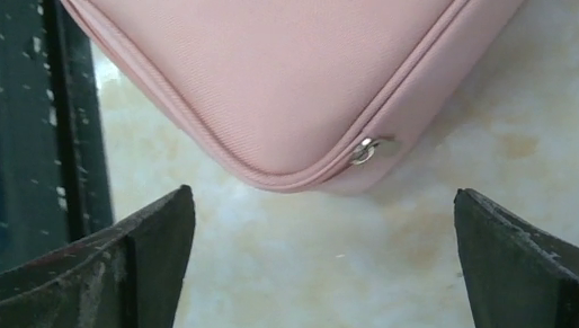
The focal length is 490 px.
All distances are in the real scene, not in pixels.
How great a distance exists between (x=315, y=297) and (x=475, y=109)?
148 mm

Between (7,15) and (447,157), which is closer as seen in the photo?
(447,157)

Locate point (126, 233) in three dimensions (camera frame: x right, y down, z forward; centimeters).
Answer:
(-3.5, 1.5, 11.0)

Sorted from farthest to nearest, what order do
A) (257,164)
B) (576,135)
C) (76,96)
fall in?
1. (76,96)
2. (576,135)
3. (257,164)

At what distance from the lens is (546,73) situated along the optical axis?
10.23 inches

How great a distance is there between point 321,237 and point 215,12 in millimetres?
150

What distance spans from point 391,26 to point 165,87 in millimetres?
109

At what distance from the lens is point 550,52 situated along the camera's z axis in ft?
0.852

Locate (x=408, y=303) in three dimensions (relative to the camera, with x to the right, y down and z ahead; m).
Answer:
(0.069, 0.081, 0.282)

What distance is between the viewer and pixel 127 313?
0.351 feet

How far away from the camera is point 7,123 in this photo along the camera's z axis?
405 millimetres

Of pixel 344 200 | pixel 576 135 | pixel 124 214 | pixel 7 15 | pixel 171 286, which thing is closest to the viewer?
pixel 171 286

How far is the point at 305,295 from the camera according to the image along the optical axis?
306 millimetres

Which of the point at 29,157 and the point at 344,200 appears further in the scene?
the point at 29,157

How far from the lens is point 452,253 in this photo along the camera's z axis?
0.899 ft

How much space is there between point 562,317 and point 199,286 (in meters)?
0.281

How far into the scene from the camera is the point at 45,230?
1.256 feet

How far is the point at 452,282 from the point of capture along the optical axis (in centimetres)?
27.3

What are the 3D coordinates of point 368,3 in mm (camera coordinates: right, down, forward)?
(33, -66, 197)

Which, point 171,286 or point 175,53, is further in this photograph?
point 175,53

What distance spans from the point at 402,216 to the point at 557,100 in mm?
109

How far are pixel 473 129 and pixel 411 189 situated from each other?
5.1 cm

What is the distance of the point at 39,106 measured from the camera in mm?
395
